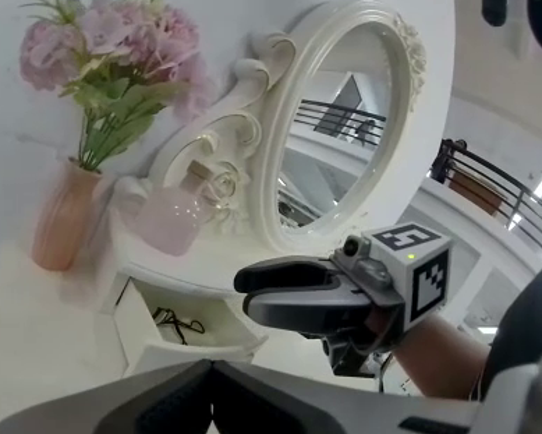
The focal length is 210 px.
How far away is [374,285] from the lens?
180 mm

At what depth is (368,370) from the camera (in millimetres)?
202

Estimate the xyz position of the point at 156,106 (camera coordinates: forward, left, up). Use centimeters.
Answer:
(14.6, 8.3, 9.2)

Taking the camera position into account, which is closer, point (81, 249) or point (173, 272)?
point (173, 272)

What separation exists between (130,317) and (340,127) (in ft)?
17.358

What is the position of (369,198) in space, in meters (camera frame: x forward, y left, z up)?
(0.703, -0.319, 0.064)

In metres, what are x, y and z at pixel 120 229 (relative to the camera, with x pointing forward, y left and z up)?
(0.186, 0.157, -0.008)

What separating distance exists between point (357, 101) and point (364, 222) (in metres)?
5.480

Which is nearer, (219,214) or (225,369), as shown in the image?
(225,369)

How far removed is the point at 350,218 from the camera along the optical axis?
0.680 m

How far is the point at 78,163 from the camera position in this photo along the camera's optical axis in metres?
0.154

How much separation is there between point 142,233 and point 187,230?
5.2 cm

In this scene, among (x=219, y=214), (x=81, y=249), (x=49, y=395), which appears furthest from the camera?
(x=219, y=214)

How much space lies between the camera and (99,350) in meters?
0.127

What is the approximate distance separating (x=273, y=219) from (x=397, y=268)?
278 mm

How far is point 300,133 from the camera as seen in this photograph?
4211 mm

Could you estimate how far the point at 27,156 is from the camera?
5.68 inches

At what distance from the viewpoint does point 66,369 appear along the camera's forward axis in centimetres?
8.8

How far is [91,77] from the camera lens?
0.274 feet

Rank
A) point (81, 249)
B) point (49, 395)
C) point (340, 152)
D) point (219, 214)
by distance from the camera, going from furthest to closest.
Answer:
point (340, 152) > point (219, 214) > point (81, 249) > point (49, 395)

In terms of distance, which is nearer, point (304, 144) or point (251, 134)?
point (251, 134)

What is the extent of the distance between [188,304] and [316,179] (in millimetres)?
4360

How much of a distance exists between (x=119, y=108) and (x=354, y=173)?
148.34 inches
